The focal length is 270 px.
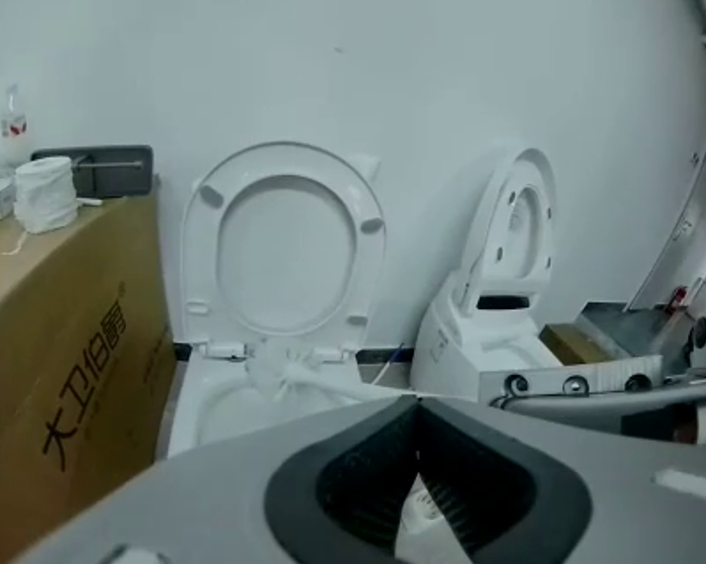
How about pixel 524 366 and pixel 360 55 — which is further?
pixel 524 366

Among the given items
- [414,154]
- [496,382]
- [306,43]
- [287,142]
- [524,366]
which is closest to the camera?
[496,382]

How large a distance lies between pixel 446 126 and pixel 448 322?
596 millimetres

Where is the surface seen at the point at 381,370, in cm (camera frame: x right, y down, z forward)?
(11.2, 37.7, 110.4)

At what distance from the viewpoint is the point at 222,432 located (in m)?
0.499

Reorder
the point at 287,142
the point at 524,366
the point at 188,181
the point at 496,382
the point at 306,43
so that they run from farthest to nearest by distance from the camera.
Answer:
the point at 524,366 > the point at 188,181 > the point at 306,43 > the point at 287,142 > the point at 496,382

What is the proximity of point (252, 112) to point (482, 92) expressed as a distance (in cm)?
64.0

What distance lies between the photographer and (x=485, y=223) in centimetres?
66.7

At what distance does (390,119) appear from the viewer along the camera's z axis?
637mm

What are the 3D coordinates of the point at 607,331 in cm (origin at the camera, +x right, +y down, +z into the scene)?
(166.8, 36.3, 126.6)

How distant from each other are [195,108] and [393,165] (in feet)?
1.735

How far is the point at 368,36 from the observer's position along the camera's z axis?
51.3 centimetres

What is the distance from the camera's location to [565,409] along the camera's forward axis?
0.086 m

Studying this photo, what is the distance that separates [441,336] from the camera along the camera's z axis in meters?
0.793

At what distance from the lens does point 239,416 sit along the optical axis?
53.8 cm

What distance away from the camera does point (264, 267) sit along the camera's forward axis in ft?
1.564

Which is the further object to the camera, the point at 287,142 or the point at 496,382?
the point at 287,142

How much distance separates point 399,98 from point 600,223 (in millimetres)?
1279

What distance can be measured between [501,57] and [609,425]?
3.104 feet

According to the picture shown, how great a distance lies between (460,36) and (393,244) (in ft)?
2.170

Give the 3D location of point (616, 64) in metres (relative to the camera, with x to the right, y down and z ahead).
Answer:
(1.048, -0.934, 0.564)

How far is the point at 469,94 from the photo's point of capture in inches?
24.44

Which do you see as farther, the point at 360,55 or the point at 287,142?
the point at 360,55
